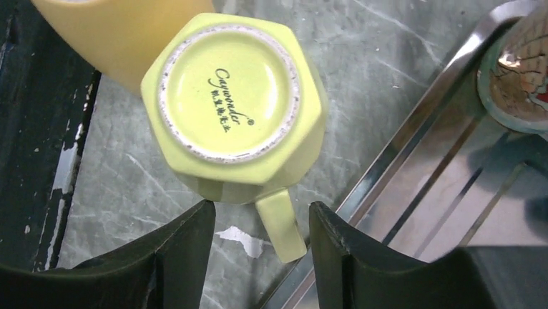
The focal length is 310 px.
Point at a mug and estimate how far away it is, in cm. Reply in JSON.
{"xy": [235, 96], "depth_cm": 10.5}
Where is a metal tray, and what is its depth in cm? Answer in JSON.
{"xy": [464, 184], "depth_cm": 21.5}
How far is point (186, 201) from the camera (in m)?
0.213
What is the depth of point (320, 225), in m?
0.118
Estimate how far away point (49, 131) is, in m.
0.211
